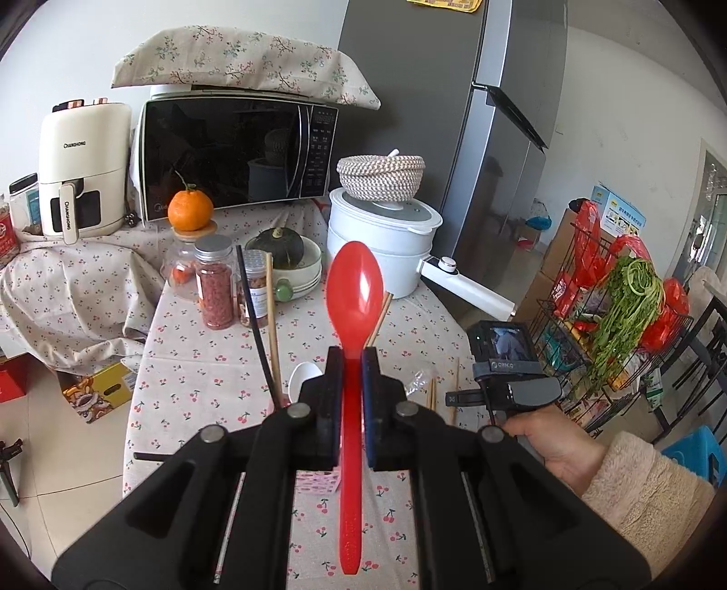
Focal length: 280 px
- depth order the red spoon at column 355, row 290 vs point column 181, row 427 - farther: Point column 181, row 427.
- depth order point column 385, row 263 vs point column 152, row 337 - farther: Point column 385, row 263.
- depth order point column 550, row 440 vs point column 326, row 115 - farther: Point column 326, row 115.
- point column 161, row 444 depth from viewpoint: 23.5 centimeters.
